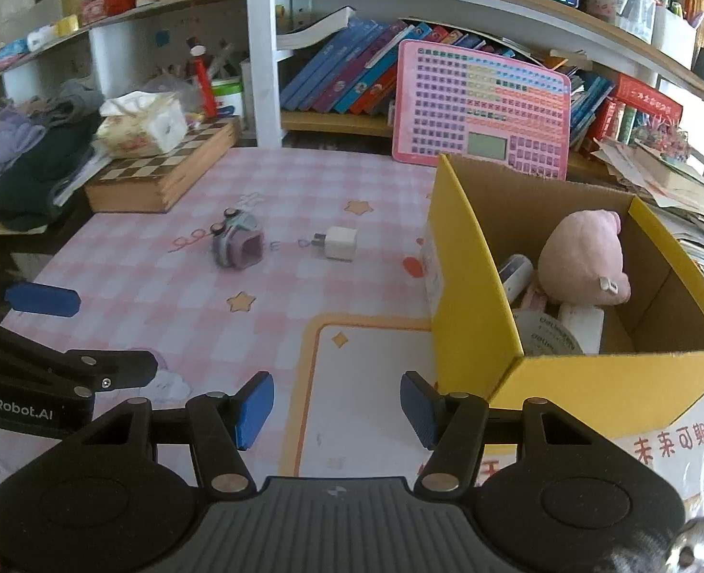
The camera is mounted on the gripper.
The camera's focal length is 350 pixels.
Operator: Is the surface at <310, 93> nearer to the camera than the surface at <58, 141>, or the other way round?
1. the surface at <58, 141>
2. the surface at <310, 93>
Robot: 1. the surface at <58, 141>
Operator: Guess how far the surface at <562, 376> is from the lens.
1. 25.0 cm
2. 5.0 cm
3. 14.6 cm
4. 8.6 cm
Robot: 3. 14.6 cm
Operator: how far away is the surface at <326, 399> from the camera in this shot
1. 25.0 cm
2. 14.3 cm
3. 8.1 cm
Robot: 1. 25.0 cm
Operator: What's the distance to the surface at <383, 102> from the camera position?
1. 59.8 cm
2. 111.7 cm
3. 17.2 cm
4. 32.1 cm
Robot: 1. 59.8 cm
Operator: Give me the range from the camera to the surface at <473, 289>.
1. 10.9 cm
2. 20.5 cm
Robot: 2. 20.5 cm
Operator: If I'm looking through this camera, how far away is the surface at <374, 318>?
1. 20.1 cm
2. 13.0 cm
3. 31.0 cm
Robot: 3. 31.0 cm
